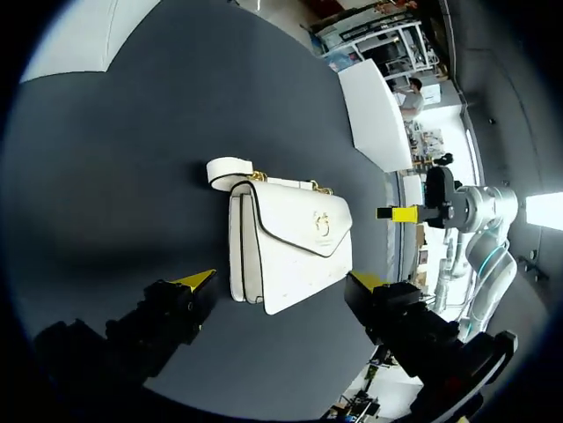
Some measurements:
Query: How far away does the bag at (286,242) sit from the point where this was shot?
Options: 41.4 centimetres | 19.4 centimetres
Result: 19.4 centimetres
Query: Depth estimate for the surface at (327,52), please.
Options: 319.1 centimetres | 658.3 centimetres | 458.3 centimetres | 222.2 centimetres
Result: 222.2 centimetres
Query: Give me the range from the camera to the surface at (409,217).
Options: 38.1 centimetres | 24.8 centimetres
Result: 24.8 centimetres
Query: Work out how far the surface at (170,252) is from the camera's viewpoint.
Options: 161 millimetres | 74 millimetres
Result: 161 millimetres
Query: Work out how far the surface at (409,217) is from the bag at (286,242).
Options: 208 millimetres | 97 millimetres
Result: 208 millimetres
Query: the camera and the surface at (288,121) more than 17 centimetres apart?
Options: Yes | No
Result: Yes
